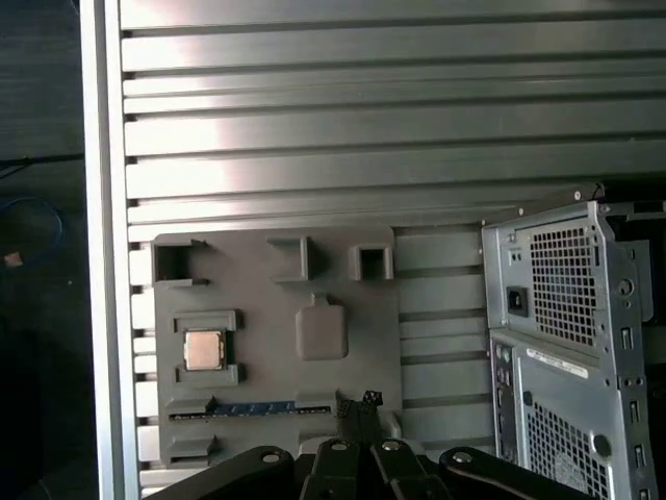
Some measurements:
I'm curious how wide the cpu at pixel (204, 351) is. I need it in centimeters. ~3.3 centimeters
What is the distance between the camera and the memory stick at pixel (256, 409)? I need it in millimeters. ~357 millimeters
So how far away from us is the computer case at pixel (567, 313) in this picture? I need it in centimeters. ~27.1 centimeters
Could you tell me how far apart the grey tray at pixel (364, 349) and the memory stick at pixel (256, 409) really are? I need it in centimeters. ~10.8 centimeters
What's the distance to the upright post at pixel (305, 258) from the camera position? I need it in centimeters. ~33.6 centimeters
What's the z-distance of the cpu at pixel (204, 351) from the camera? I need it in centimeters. ~35.7 centimeters
